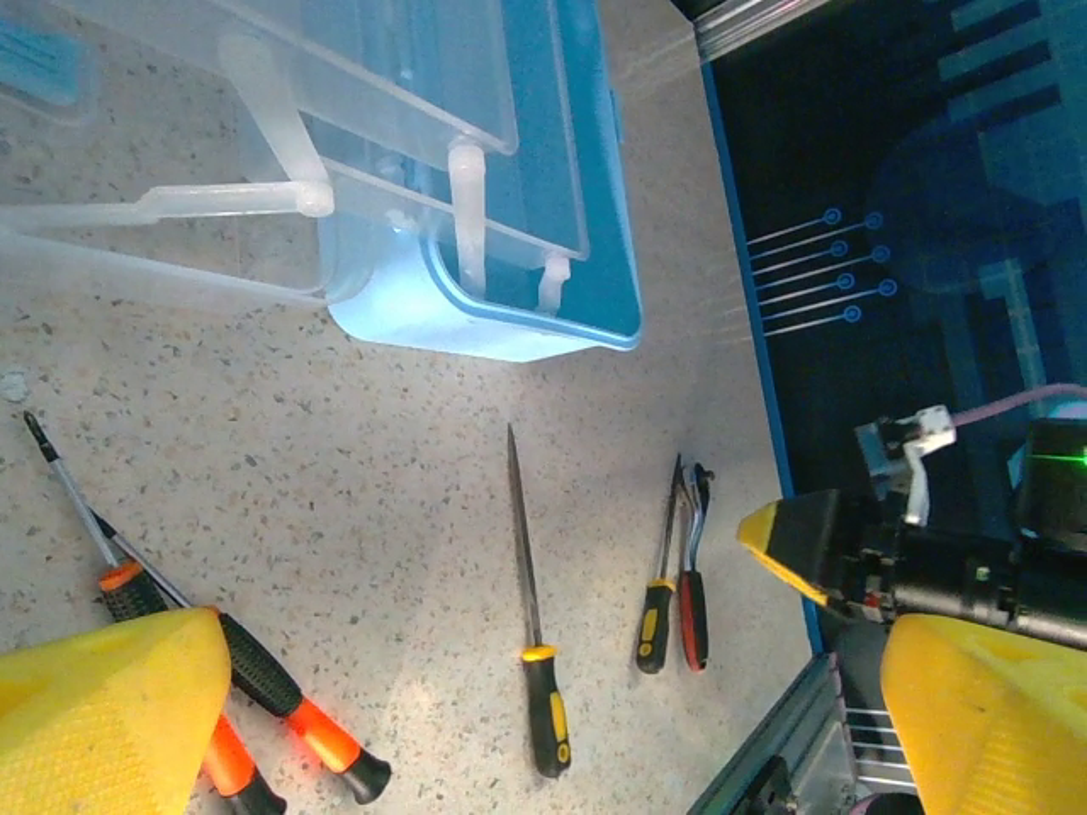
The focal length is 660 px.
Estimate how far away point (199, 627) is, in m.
0.09
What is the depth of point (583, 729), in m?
0.36
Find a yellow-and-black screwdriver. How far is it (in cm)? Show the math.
Position in the image: (546, 700)
Opposite edges: (510, 425), (555, 777)
Span in the image = √((555 - 510)² + (777 - 425)²) = 355 px
Actual span ≈ 17.4 cm
Depth = focal length · actual span / span in the image = 660 · 17.4 / 355 = 32.3 cm
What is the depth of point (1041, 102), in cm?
61.1
